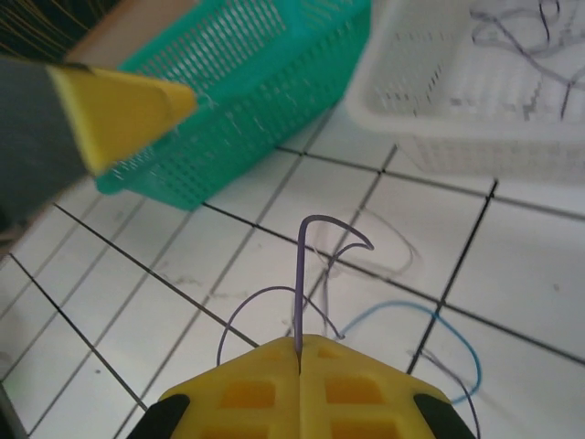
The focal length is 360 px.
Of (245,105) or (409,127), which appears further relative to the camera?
(245,105)

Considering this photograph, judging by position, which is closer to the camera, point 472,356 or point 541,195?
point 472,356

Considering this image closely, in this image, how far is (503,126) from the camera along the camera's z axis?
0.204 meters

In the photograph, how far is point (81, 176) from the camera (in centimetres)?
12.6

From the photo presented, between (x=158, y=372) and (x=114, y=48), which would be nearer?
(x=158, y=372)

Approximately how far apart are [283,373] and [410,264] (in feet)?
0.800

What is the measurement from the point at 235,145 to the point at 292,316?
0.192m

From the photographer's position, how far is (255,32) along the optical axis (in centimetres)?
53.6

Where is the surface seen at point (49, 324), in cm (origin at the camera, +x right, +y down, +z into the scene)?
(-30.0, 12.5, 44.2)

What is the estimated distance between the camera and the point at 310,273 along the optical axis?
329mm

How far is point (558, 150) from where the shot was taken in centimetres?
22.2

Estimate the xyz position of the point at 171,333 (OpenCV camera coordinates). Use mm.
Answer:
(-120, 110, 358)

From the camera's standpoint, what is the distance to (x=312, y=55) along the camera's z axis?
352 millimetres

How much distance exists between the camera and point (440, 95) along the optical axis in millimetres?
365

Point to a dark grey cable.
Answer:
(301, 283)

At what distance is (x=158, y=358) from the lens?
0.348 metres

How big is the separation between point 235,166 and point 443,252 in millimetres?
242

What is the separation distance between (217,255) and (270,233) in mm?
64

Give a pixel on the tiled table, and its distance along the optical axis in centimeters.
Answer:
(512,265), 26.2 centimeters
